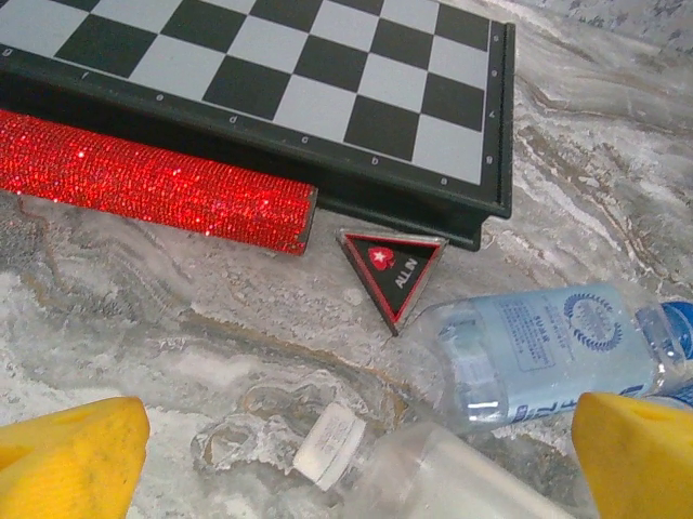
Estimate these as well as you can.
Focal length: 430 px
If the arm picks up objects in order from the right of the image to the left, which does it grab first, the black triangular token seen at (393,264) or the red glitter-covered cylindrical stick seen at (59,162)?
the black triangular token
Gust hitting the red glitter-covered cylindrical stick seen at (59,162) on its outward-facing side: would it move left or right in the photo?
right
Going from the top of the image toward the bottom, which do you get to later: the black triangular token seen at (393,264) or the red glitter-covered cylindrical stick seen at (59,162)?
the black triangular token
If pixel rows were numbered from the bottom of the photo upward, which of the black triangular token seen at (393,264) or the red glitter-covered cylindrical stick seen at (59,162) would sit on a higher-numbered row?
the red glitter-covered cylindrical stick
